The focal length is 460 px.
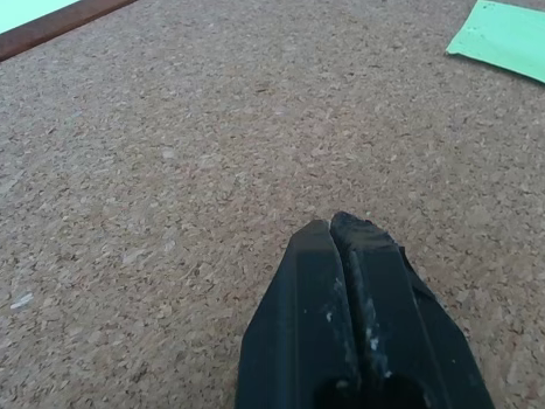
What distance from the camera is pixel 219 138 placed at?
0.140m

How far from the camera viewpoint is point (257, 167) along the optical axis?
13.0cm

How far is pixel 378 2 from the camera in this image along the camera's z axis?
19.2 centimetres

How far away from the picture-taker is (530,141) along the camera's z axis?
0.128 m

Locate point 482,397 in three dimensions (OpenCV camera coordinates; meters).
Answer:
(0.027, 0.025, 0.058)

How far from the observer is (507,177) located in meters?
0.120

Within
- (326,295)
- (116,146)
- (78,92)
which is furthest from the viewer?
(78,92)

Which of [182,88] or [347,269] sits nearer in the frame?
[347,269]

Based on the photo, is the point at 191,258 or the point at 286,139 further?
the point at 286,139

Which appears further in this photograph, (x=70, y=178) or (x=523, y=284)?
(x=70, y=178)

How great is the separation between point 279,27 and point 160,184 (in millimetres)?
92

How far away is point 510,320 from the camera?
94mm

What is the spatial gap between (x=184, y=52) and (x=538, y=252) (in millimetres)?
139

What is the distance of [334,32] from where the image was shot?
178 mm

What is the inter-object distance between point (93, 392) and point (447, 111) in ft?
0.399

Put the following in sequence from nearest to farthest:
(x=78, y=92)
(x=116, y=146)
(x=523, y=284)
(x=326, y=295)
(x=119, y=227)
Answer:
(x=326, y=295) < (x=523, y=284) < (x=119, y=227) < (x=116, y=146) < (x=78, y=92)

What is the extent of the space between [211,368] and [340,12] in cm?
15.4

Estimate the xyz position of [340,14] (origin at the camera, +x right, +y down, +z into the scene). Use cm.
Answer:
(2.8, -7.9, 18.7)

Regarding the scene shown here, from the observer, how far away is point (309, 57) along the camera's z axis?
16.6 centimetres

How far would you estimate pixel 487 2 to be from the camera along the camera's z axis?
0.185 m

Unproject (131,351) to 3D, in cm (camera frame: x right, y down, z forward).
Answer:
(-2.9, 3.1, 9.8)

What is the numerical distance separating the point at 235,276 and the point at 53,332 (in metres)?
0.041

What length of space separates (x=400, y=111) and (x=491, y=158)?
0.103 ft
